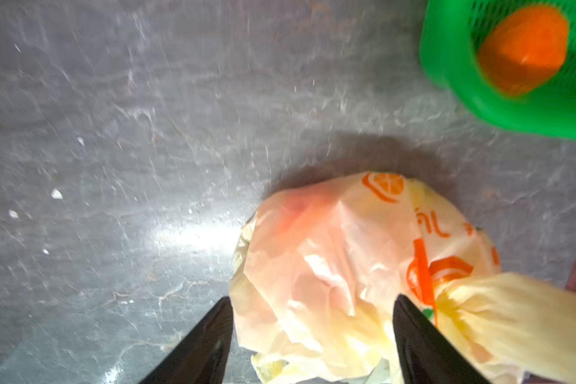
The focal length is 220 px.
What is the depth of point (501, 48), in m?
0.18
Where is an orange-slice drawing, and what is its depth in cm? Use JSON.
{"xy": [386, 184], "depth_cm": 18.8}
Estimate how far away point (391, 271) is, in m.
0.15
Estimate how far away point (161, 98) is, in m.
0.20
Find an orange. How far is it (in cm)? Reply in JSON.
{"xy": [523, 50], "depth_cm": 17.0}
